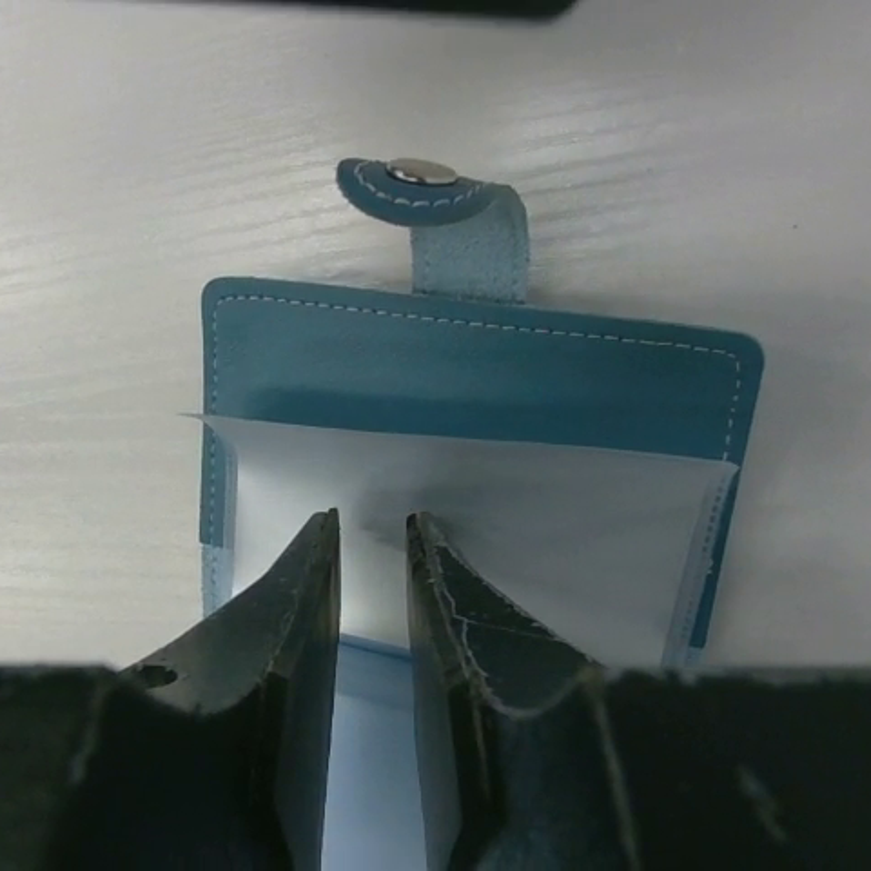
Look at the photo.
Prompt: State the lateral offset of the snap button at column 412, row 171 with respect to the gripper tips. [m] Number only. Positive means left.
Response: -0.009

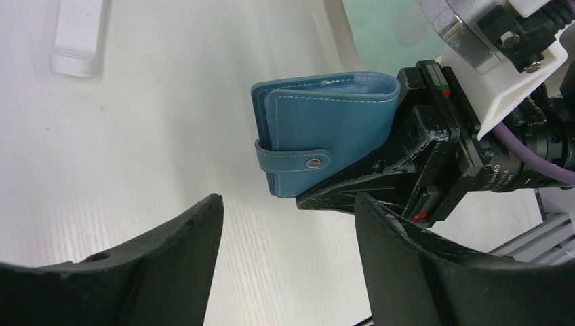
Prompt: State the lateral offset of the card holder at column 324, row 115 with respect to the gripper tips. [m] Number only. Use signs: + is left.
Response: -0.020

